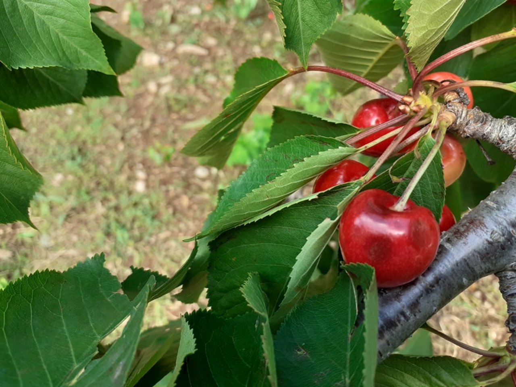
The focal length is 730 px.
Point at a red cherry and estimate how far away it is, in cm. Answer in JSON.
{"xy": [388, 236], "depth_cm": 18.1}
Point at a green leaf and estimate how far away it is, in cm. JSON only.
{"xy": [276, 179], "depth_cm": 19.1}
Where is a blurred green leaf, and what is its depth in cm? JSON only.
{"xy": [359, 50], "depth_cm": 25.7}
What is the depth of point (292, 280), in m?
0.19
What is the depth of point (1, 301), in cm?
18.8
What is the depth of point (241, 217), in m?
0.20
